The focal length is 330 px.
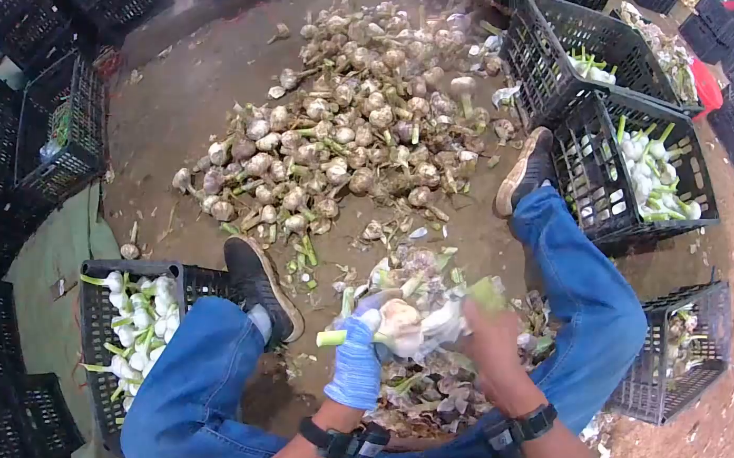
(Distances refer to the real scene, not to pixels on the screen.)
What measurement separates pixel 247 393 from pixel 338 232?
0.449 metres

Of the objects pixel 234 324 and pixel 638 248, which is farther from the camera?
pixel 638 248

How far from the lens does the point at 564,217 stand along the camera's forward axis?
56.8cm

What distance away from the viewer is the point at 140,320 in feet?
1.856

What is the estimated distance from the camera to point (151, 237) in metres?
0.738

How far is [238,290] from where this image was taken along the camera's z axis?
2.043 feet

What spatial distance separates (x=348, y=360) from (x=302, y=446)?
119 millimetres

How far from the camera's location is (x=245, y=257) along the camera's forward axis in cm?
65.8

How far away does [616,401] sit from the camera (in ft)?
1.898

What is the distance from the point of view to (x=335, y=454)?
0.305m

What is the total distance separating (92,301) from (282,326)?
1.457ft

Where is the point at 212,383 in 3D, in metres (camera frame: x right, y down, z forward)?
(-0.218, 0.218, 0.384)

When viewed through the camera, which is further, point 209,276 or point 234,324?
point 209,276

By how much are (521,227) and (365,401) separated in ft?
1.697

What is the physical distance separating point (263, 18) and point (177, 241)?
2.593 ft

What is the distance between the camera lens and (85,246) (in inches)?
26.69

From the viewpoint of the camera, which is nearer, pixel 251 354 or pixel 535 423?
pixel 535 423

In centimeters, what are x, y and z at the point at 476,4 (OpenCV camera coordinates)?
(38.8, -79.4, 89.7)

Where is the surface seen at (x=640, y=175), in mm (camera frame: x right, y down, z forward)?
(649, -128, 555)

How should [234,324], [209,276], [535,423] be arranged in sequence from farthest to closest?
[209,276], [234,324], [535,423]

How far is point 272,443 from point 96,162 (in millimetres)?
947

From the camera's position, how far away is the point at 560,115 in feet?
2.166

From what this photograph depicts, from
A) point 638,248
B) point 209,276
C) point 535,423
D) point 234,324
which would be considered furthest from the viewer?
point 638,248
